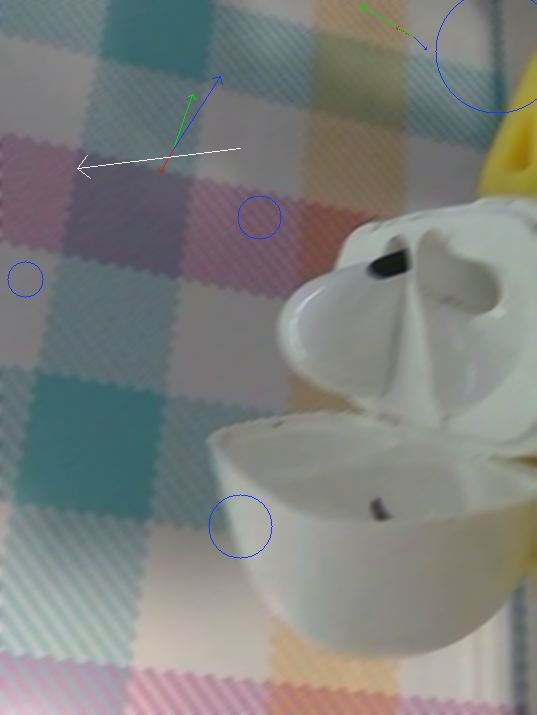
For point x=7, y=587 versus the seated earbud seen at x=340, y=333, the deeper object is point x=7, y=587.
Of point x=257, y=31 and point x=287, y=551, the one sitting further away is point x=257, y=31.
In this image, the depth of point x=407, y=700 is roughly 55.5 cm.
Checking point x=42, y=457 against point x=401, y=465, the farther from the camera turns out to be point x=42, y=457.
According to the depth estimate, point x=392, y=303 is 8.0 cm from the camera.
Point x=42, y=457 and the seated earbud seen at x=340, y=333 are 48.5 cm apart.
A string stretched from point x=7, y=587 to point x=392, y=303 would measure 48.1 cm.
